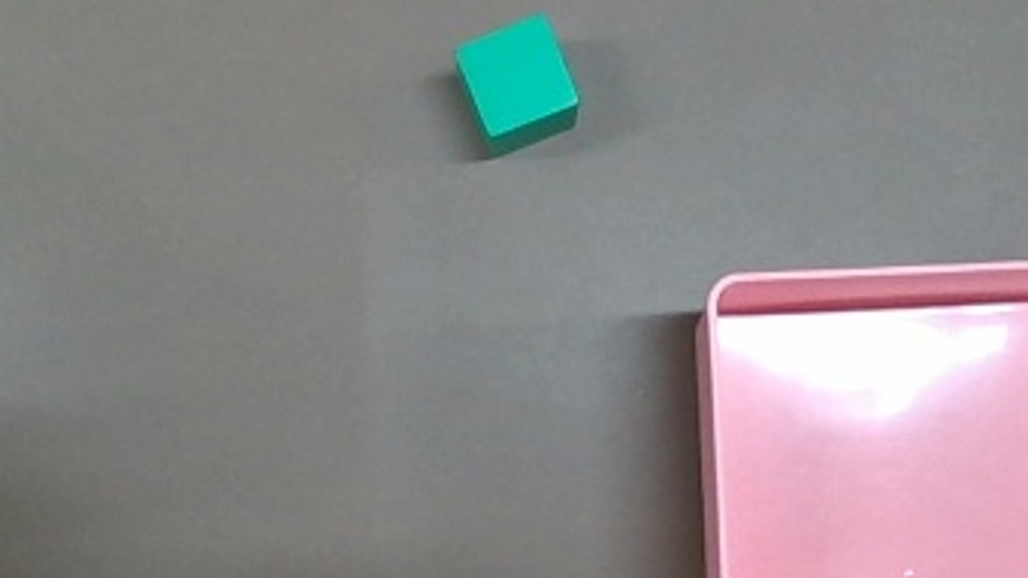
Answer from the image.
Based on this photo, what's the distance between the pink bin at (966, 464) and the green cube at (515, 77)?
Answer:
12.6 inches
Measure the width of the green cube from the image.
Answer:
1.9 inches
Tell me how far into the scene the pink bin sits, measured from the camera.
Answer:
25.3 inches
